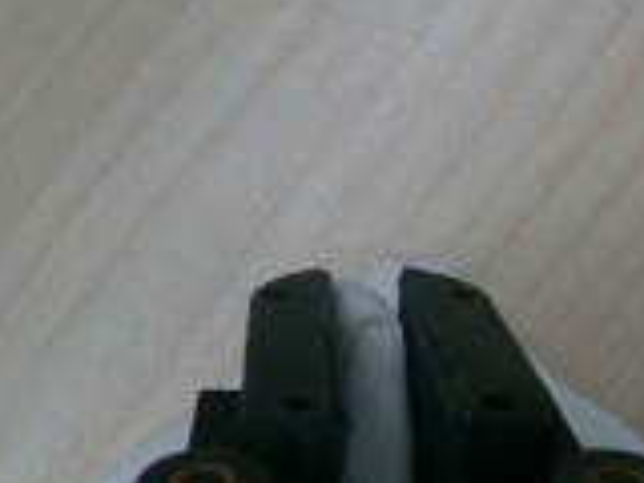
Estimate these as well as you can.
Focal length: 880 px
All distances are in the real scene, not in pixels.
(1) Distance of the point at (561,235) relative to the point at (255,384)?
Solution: about 8.0 cm
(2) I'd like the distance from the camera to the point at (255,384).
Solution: about 8.3 cm
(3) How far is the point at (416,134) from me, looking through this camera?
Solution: about 15.2 cm
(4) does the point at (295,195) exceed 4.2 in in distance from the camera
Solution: yes
